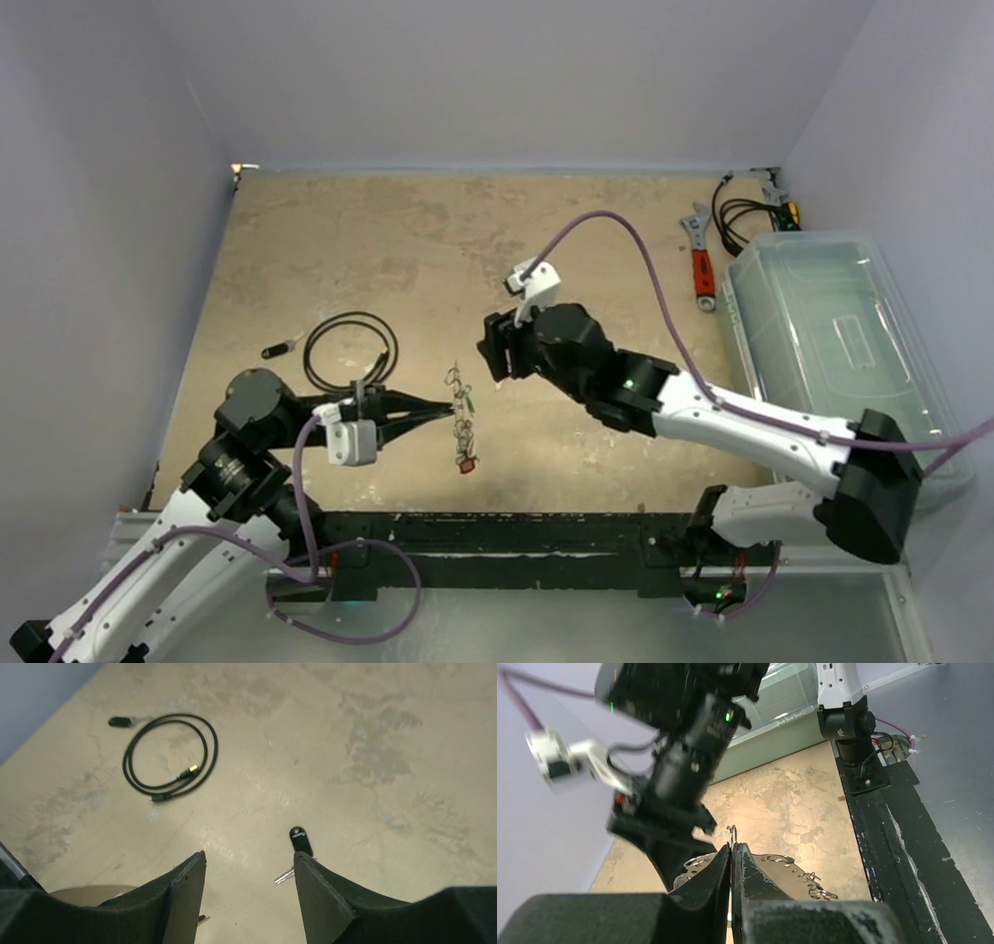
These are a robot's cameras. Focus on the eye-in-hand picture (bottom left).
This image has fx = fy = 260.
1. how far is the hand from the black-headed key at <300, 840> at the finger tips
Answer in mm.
It measures 205 mm.
